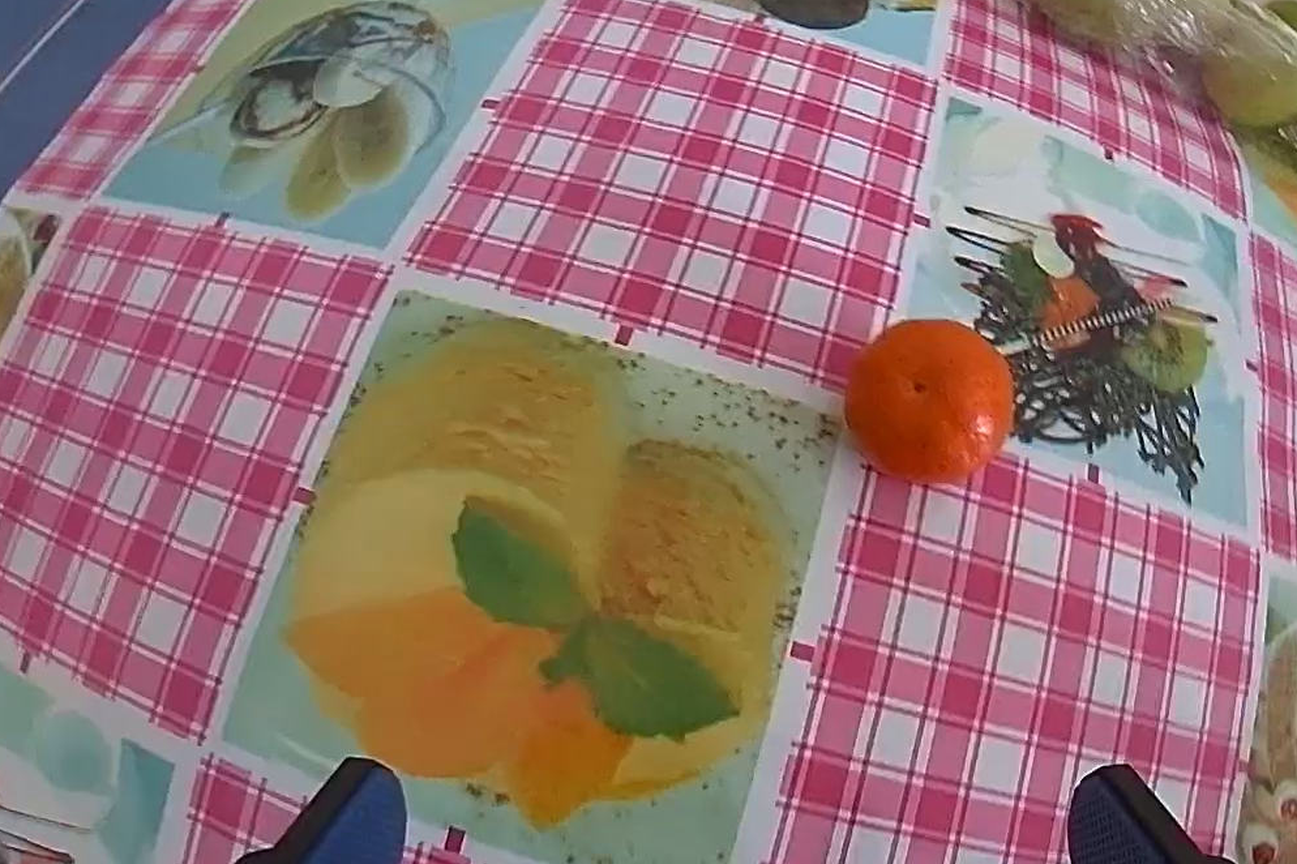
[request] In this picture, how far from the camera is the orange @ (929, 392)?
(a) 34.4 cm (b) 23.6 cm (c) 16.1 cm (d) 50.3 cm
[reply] c
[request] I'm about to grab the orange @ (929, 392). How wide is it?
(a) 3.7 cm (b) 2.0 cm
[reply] a
